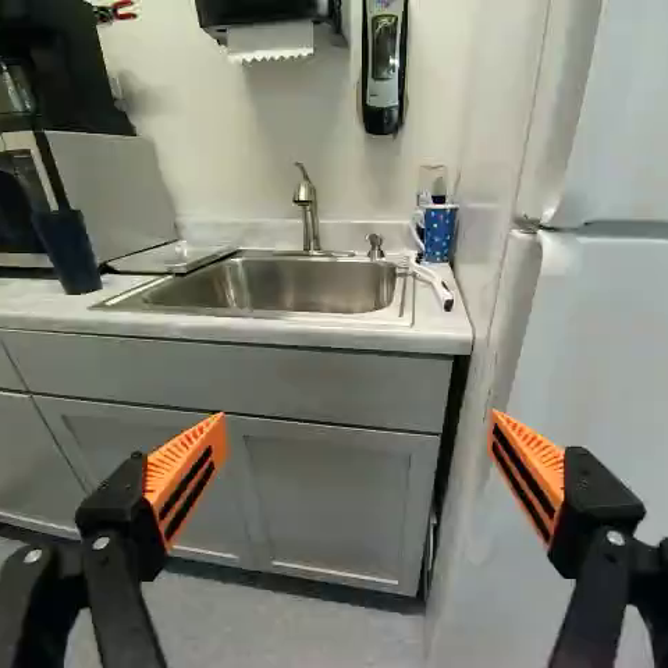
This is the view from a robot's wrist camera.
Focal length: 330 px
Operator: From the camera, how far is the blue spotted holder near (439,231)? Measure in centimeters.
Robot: In camera coordinates, the blue spotted holder near (439,231) has a depth of 84.9 cm.
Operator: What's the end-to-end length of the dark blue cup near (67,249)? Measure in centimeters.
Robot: Lengthwise, the dark blue cup near (67,249) comes in at around 16.4 cm.
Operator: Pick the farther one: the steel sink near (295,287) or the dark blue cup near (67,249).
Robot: From the camera's viewpoint, the farther of the steel sink near (295,287) and the dark blue cup near (67,249) is the steel sink.
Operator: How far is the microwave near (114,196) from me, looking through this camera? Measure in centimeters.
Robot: From where the picture was taken, the microwave near (114,196) is about 84.8 cm away.
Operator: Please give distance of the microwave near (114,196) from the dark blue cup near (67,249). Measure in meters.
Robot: The segment joining the microwave near (114,196) and the dark blue cup near (67,249) has a length of 0.274 m.
